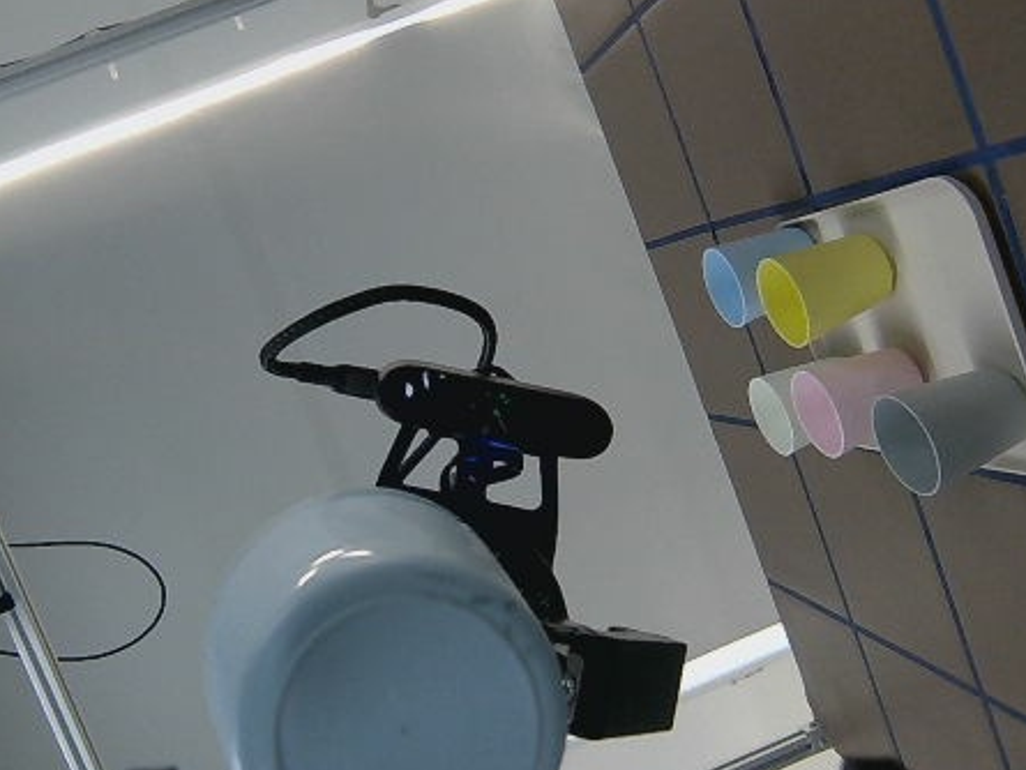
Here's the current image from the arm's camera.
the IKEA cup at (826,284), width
0.065 meters
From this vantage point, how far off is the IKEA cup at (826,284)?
0.829 meters
